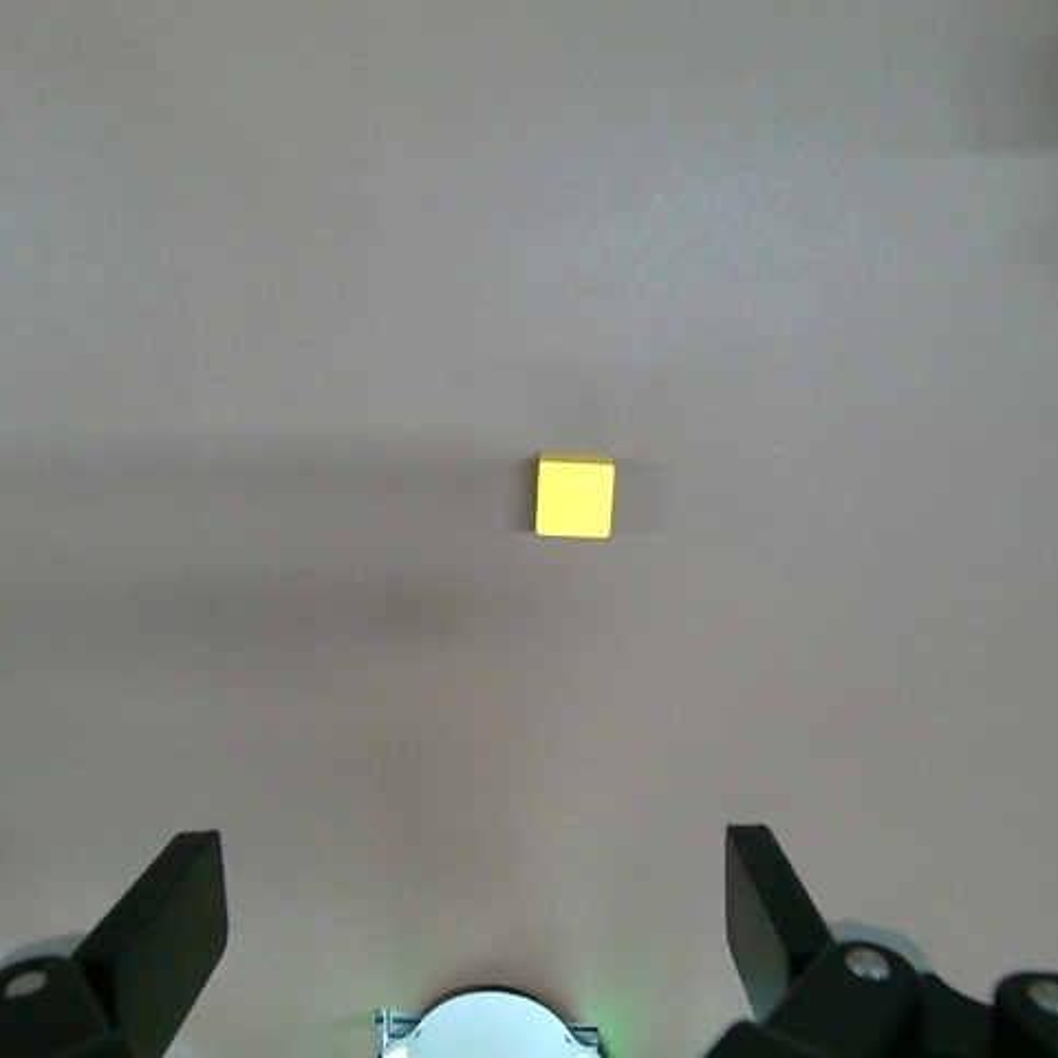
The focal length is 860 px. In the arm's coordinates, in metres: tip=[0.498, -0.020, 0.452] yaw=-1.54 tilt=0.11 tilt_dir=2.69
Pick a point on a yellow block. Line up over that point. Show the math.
Yellow block: pixel (574, 483)
Going straight down, the gripper lands at: (542, 489)
Offset right in the image ≈ 0.021 m
Offset up in the image ≈ 0.004 m
Image right, in the arm's axes = (cos(yaw), sin(yaw)) = (cos(-1.54), sin(-1.54)) = (0.031, -1.000)
Image up, in the arm's axes = (-sin(yaw), cos(yaw)) = (1.000, 0.031)
Move = offset right · image right + offset up · image up = 0.021 · (0.031, -1.000) + 0.004 · (1.000, 0.031) = (0.005, -0.021) m
New position = tip + move = (0.498, -0.020) + (0.005, -0.021) = (0.503, -0.041) m
Distance to move = √(0.005² + (-0.021)²) = 0.022 m
Lined up already (within 0.02 m)? 0.022 ≥ 0.02, so no
